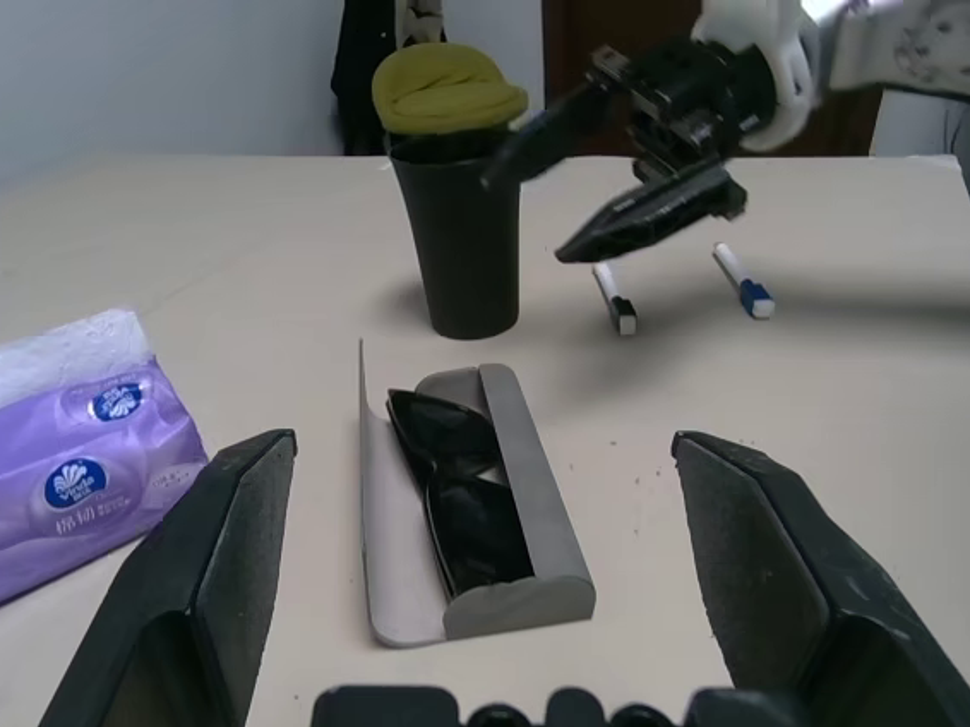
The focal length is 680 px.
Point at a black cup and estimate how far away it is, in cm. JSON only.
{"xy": [461, 222], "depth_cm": 38.4}
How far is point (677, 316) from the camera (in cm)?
42.7
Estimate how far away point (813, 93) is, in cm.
31.8
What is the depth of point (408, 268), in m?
0.544
